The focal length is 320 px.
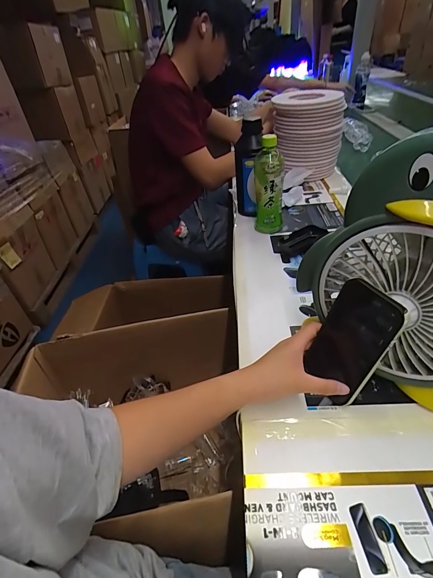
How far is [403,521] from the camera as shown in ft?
1.004

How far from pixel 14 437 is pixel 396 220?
0.388 metres

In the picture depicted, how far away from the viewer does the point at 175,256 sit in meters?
1.246

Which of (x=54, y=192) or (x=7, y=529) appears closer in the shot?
(x=7, y=529)

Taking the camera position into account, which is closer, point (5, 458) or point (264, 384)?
point (5, 458)

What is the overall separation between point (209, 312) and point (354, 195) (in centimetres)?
45.7

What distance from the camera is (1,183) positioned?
157.1 centimetres

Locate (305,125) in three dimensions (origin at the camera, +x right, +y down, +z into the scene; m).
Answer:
(0.249, -0.459, 0.907)

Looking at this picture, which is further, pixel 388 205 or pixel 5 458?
pixel 388 205

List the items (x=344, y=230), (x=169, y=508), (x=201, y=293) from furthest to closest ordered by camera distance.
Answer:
(x=201, y=293), (x=169, y=508), (x=344, y=230)

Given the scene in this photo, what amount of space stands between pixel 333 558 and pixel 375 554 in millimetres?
37

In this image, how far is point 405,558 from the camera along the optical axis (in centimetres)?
28.5

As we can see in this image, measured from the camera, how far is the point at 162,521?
17.39 inches

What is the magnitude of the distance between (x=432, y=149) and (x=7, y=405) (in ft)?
1.358

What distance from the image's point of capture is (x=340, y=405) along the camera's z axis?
0.401m

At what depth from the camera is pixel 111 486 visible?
34.1 cm

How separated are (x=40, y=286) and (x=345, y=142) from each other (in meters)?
1.654

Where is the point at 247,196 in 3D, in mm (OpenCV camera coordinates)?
(75, -228, 797)

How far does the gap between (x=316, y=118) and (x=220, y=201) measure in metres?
0.419

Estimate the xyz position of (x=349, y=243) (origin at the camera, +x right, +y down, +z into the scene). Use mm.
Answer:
(150, -51, 364)

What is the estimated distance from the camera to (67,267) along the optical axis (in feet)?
6.902

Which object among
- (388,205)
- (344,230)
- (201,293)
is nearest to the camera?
(388,205)

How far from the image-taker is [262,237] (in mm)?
738
